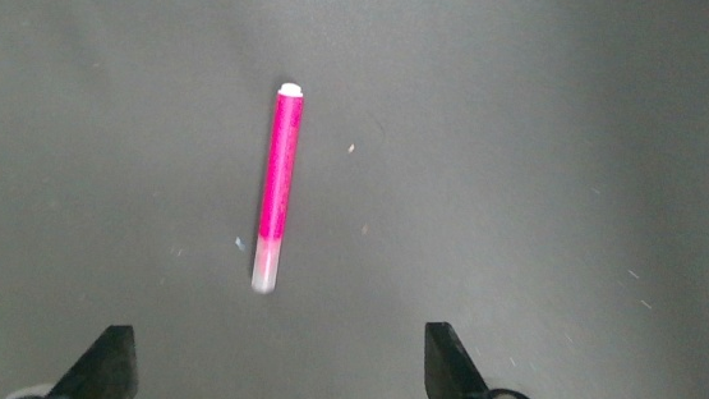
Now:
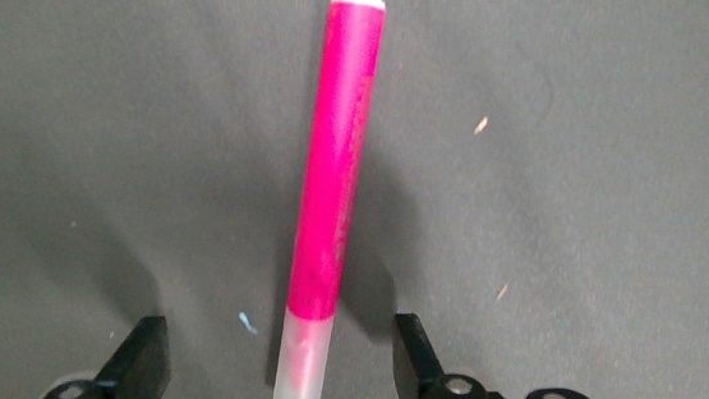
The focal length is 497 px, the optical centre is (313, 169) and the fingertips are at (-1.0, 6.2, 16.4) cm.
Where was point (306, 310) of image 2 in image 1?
[267, 234]
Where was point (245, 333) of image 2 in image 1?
[238, 250]
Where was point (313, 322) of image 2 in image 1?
[270, 240]
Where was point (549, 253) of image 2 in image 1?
[388, 210]
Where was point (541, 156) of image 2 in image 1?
[380, 163]
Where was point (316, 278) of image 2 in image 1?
[271, 219]
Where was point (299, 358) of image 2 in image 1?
[264, 258]
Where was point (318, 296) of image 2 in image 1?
[272, 227]
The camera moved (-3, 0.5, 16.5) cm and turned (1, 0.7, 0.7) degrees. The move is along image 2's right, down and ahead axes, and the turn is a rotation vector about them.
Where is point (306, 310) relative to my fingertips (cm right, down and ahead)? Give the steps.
Match in image 1: (267, 234)
Lens distortion: small
Corrected for the turn = (267, 234) rotated by (-1, -0.7, -0.7) degrees = (262, 244)
Parallax in y = 244 - 310 = -66 px
Pixels from centre = 244 - 169 = 75 px
Depth = (focal length * move down - pixels from centre * move ahead) / parallax = (497 * 0.5 - 75 * 16.5) / (-66) = (248.5 - 1237.5) / (-66) = -989 / (-66) = 15.0 cm
Right of the camera = (x - centre x) * depth / focal length = (306 - 313) * 15.0 / 497 = -0.2 cm
Down from the camera = (y - centre y) * depth / focal length = (310 - 169) * 15.0 / 497 = 4.3 cm
From the fingertips = (right, down, depth) - fingertips = (-0.2, 4.3, 15.0) - (-1.0, 6.2, 16.4) = (0.8, -1.9, -1.4) cm
If I closed now, would that point be between the fingertips? no
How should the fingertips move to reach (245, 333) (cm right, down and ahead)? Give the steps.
Match in image 1: (238, 250)
Lens distortion: small
Corrected for the turn = (238, 250) rotated by (-1, -0.7, -0.7) degrees = (233, 260)
Parallax in y = 260 - 333 = -73 px
Pixels from centre = 260 - 169 = 91 px
Depth = (focal length * move down - pixels from centre * move ahead) / parallax = (497 * 0.5 - 91 * 16.5) / (-73) = (248.5 - 1501.5) / (-73) = -1253 / (-73) = 17.2 cm
Right of the camera = (x - centre x) * depth / focal length = (245 - 313) * 17.2 / 497 = -2.4 cm
Down from the camera = (y - centre y) * depth / focal length = (333 - 169) * 17.2 / 497 = 5.7 cm
From the fingertips = (right, down, depth) - fingertips = (-2.4, 5.7, 17.2) - (-1.0, 6.2, 16.4) = (-1.4, -0.5, 0.8) cm
If I closed now, would that point be between the fingertips? maybe
